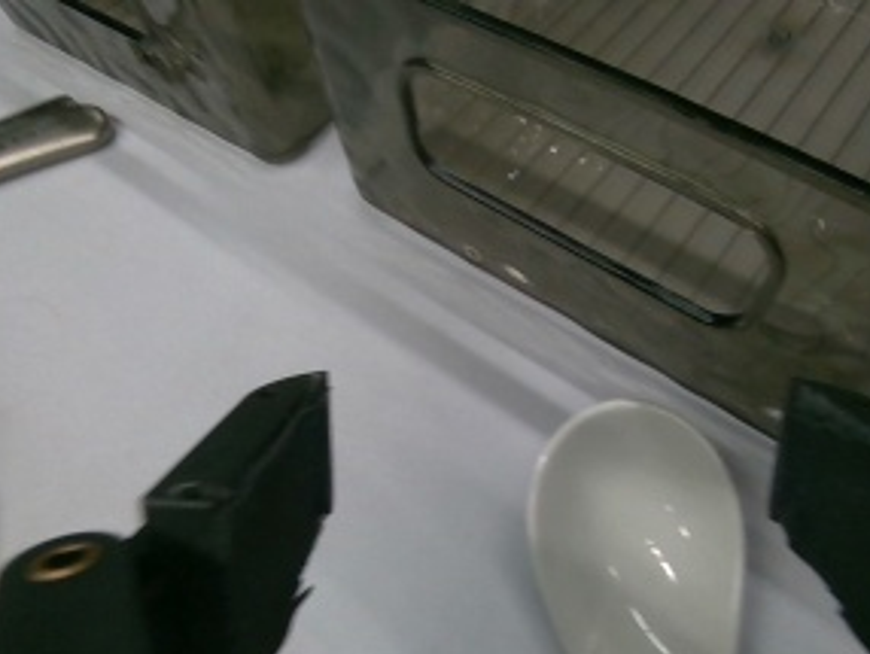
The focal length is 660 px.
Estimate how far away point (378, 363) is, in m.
0.170
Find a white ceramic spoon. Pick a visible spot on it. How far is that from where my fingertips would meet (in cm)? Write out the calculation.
Where the fingertips would meet: pixel (538, 404), depth ~ 11.2 cm
White ceramic spoon: pixel (631, 515), depth ~ 13.2 cm
Forward = object depth - fingertip depth = 13.2 - 11.2 = 2.0 cm
Right of the fingertips ~ 2.0 cm
Down from the fingertips ~ 2.3 cm
Total distance = sqrt(forward**2 + right**2 + down**2) = sqrt(2.0**2 + 2.0**2 + 2.3**2) = 3.6 cm
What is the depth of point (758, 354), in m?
0.131
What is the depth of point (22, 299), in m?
0.190
